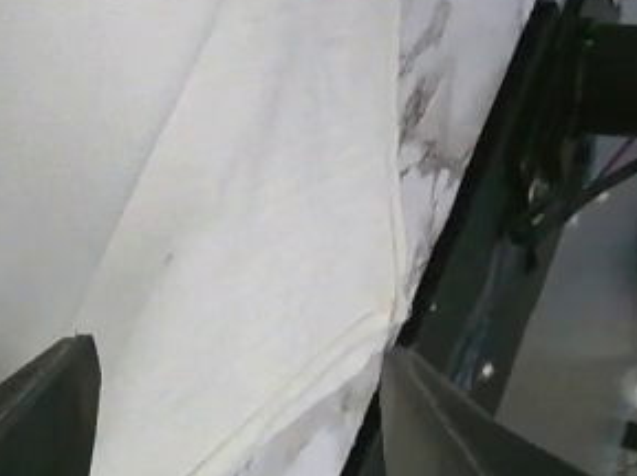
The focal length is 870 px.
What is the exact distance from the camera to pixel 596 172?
0.56 meters

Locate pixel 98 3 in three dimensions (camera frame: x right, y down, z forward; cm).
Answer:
(-4.7, -5.0, 18.2)

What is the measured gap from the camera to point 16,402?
110 millimetres

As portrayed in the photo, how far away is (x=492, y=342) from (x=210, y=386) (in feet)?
0.80

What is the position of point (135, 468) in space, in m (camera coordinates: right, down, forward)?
(-0.046, 0.058, 0.213)

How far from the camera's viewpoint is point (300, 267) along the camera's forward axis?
273 mm

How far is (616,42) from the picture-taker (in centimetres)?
47.4

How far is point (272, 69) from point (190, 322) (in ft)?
0.25

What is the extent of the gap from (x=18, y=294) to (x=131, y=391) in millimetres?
46

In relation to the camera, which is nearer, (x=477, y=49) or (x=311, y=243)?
(x=311, y=243)

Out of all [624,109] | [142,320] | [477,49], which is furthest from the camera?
[624,109]

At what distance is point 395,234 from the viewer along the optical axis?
33.1 centimetres

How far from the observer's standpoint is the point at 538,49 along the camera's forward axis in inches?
17.63

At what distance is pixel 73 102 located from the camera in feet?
0.59

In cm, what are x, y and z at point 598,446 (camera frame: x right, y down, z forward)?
(24.0, 18.0, 75.1)

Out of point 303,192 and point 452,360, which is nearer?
point 303,192

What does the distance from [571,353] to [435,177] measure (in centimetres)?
30.2

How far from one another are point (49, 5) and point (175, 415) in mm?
110

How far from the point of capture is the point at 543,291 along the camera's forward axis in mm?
526

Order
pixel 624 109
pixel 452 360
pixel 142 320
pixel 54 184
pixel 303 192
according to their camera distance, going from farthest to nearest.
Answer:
pixel 624 109, pixel 452 360, pixel 303 192, pixel 142 320, pixel 54 184

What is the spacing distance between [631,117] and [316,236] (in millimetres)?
263

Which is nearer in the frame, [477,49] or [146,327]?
[146,327]

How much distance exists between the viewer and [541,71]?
0.45 meters
